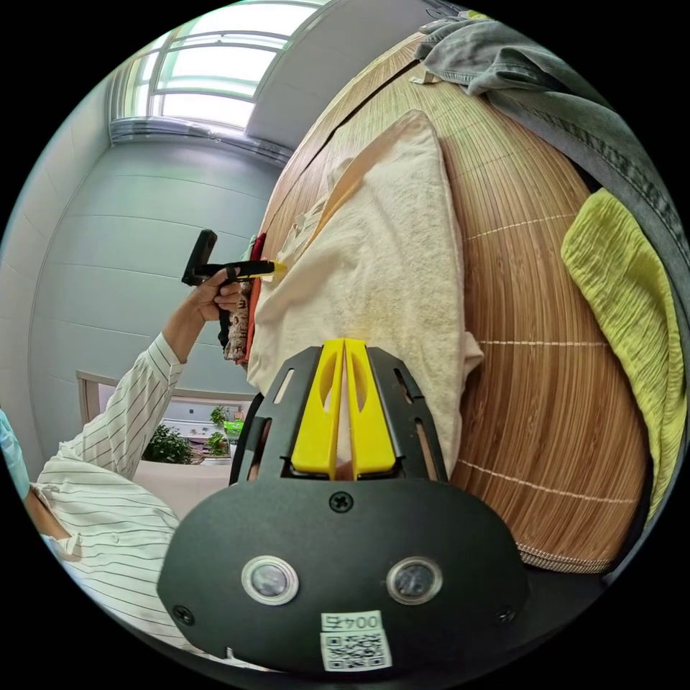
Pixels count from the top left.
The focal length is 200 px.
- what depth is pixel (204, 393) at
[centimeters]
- approx. 160.7 cm
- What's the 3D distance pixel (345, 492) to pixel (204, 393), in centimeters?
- approx. 209.8 cm
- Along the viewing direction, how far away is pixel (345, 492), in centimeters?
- approx. 4.7 cm
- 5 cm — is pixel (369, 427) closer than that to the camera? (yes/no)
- no
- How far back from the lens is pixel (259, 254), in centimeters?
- approx. 99.4 cm
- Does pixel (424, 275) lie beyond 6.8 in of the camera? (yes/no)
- no
